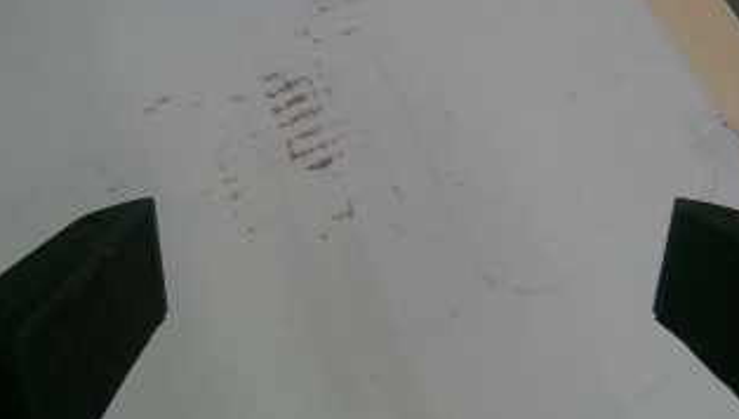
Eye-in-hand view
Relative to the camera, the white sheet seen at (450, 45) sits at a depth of 340 millimeters.
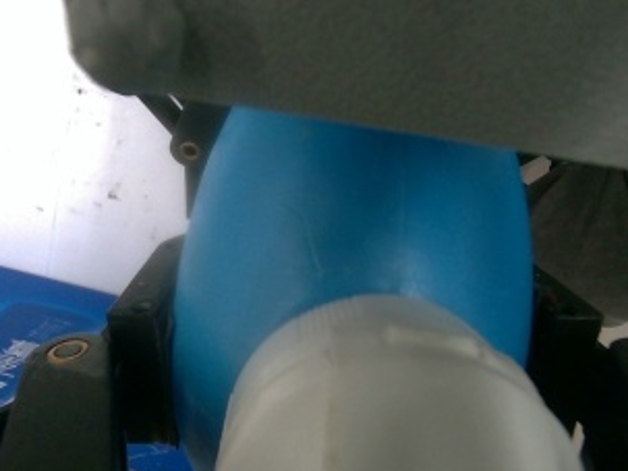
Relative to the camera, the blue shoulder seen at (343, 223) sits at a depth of 66 millimeters.
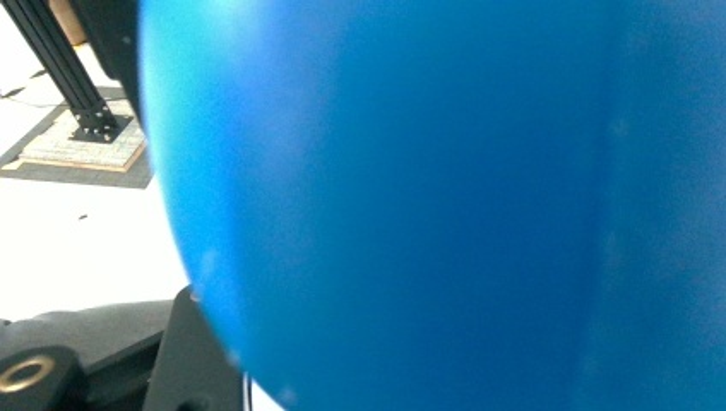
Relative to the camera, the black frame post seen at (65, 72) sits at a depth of 1486 millimeters.
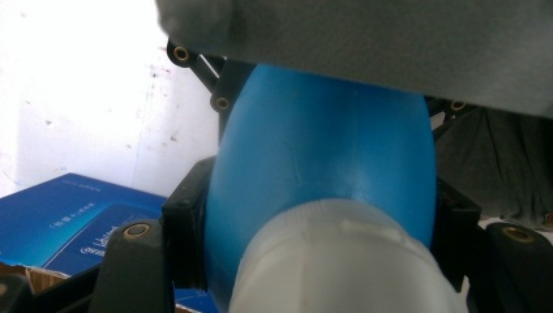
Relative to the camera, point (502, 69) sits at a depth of 44 millimeters.
